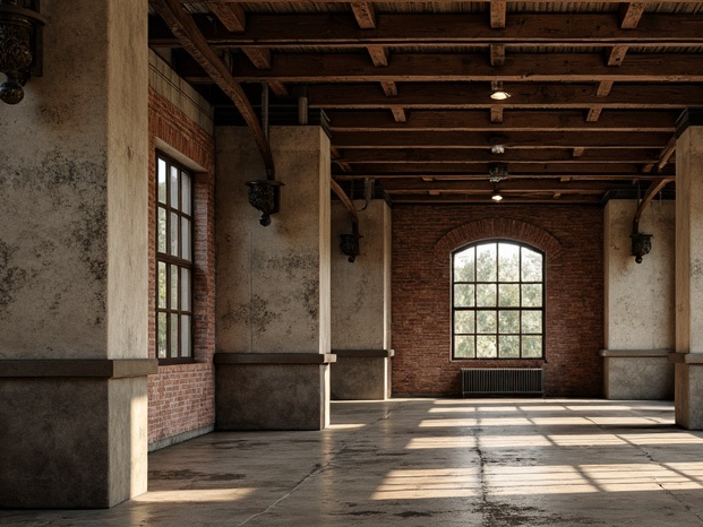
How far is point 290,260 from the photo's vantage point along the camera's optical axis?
12.7 metres

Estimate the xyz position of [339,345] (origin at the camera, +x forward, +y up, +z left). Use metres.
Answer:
(19.31, -1.58, 0.22)

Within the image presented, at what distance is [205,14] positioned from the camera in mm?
10031

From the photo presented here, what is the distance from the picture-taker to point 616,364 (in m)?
19.1

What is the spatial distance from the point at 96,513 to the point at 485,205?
616 inches

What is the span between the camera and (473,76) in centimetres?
1128

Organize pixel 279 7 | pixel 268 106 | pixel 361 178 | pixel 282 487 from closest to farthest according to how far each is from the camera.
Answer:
pixel 282 487 → pixel 279 7 → pixel 268 106 → pixel 361 178

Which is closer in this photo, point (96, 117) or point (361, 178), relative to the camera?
point (96, 117)

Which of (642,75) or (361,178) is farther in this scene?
(361,178)

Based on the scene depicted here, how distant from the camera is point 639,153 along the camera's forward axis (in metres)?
16.1

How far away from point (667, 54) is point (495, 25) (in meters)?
2.59

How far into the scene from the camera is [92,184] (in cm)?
674

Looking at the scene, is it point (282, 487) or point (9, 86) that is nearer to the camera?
point (9, 86)

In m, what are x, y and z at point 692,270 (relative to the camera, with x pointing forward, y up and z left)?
(12.19, -0.09, -4.30)

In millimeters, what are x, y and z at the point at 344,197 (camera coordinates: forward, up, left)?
(17644, 1165, 97)

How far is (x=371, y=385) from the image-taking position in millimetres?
19378

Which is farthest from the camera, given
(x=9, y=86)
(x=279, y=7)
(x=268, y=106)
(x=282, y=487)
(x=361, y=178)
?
(x=361, y=178)

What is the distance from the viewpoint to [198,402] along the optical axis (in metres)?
12.1

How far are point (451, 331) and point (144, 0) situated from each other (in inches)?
580

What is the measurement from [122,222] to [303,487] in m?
2.35

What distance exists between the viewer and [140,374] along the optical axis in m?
7.20

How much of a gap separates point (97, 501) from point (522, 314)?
15.6 metres

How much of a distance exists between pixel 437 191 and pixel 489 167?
11.7 feet
